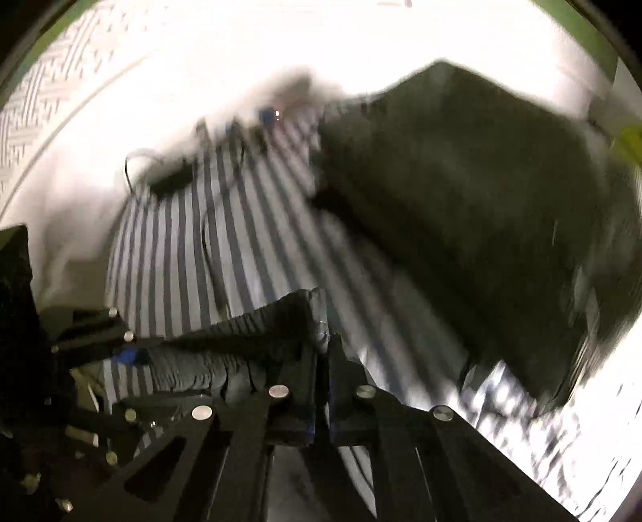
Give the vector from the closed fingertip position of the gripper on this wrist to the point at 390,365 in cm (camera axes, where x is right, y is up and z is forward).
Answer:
(5.0, -2.9, 3.8)

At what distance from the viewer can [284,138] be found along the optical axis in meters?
0.326

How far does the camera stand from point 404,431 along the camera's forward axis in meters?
0.057

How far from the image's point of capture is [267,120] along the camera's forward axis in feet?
1.096

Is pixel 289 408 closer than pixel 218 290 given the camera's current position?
Yes

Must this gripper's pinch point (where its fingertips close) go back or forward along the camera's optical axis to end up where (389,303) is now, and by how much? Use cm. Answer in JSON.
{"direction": "forward", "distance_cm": 6.2}

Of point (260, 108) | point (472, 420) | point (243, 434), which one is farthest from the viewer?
point (260, 108)

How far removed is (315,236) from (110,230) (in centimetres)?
35.8

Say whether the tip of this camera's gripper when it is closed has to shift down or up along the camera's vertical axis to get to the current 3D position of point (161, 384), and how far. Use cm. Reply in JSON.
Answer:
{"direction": "down", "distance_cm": 5.7}

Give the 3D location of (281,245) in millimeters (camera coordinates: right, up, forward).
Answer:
(-36, 28, 230)

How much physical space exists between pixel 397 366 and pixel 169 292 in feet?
0.735

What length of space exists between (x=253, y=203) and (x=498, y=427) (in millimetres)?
322

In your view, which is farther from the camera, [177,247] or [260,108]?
[260,108]

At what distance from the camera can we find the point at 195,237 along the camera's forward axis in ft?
0.828

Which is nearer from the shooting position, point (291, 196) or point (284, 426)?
point (284, 426)

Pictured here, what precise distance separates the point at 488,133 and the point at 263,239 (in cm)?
21.0

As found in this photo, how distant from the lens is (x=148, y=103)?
22.8cm

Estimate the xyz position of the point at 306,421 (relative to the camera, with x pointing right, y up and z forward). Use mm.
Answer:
(-4, -44, 66)

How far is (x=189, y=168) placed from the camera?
0.972ft

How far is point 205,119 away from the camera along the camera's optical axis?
0.306 m

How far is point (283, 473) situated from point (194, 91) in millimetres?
461

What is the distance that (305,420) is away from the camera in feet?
0.218

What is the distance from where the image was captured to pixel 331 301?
19.8 cm

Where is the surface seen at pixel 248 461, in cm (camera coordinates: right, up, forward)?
(-1.8, -4.5, 4.6)

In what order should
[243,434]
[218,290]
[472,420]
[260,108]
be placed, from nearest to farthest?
1. [243,434]
2. [472,420]
3. [218,290]
4. [260,108]

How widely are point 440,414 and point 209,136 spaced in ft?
1.449

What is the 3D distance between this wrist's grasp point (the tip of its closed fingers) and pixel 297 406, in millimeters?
58
